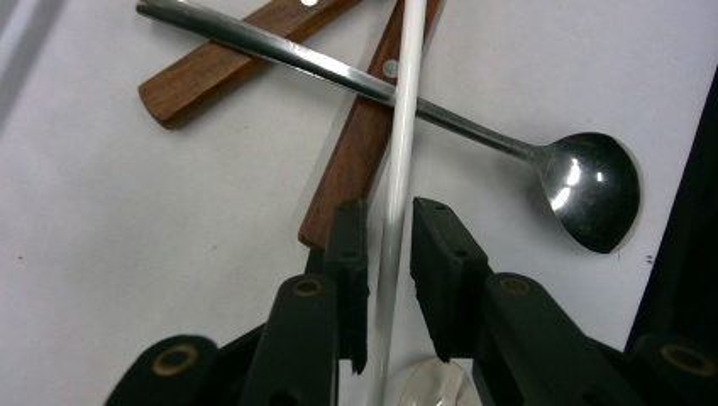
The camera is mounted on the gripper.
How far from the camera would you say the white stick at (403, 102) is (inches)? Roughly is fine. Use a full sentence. In this image, the depth of the white stick at (403, 102) is roughly 4 inches.
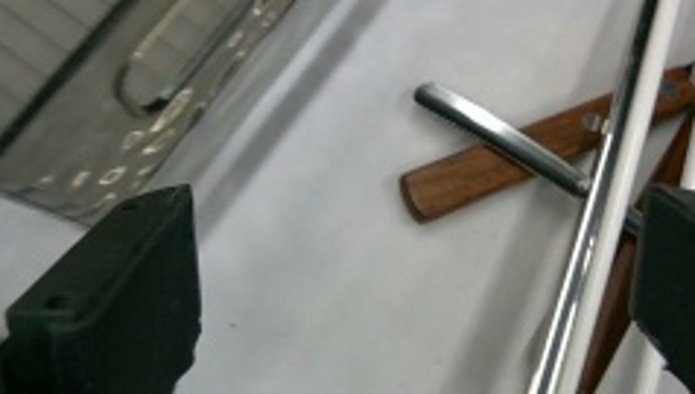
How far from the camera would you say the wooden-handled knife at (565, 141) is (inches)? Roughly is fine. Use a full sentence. In this image, the depth of the wooden-handled knife at (565, 141) is roughly 7 inches.
